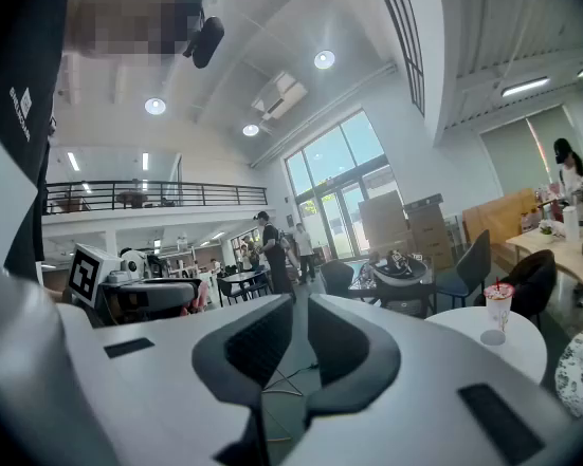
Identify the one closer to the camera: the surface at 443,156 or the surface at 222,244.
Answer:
Measured from the camera, the closer of the surface at 443,156 and the surface at 222,244 is the surface at 443,156.
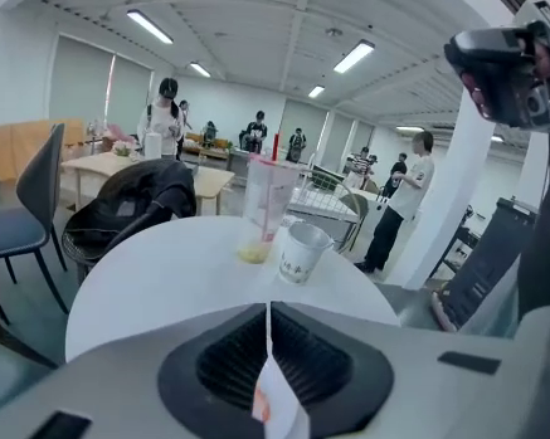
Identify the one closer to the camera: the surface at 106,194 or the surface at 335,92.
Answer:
Measured from the camera, the closer of the surface at 106,194 and the surface at 335,92 is the surface at 106,194.
